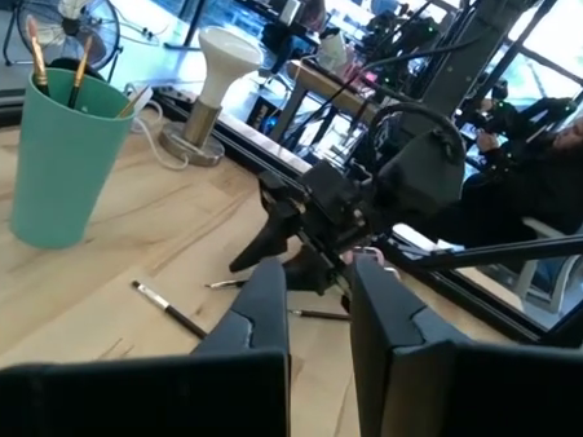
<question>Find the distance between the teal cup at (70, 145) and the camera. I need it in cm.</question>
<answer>29cm</answer>
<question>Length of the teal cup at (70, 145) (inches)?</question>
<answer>5in</answer>
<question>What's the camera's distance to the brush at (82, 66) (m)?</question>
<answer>0.33m</answer>
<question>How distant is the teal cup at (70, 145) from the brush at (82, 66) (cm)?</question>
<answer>8cm</answer>
